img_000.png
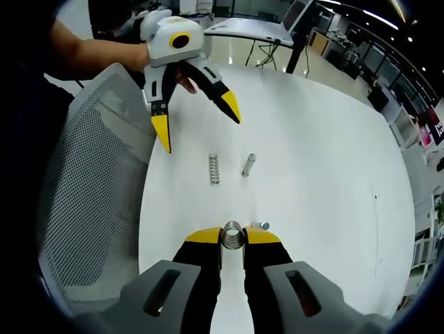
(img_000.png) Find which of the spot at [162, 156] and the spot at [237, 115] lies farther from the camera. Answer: spot at [162, 156]
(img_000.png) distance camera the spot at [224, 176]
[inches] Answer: 9.9
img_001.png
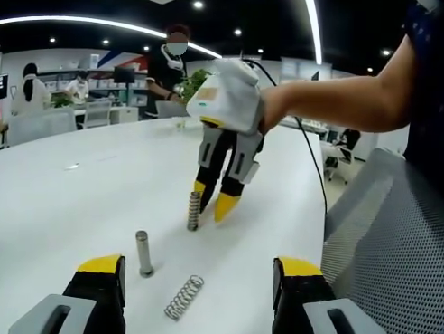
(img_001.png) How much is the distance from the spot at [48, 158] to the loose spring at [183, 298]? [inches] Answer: 24.0
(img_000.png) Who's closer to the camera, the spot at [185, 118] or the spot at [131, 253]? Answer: spot at [131, 253]
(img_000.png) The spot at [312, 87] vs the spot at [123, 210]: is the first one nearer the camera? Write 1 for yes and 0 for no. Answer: 0
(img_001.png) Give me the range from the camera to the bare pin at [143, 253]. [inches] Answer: 6.3
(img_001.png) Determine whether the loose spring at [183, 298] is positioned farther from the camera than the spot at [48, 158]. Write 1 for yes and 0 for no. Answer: 0
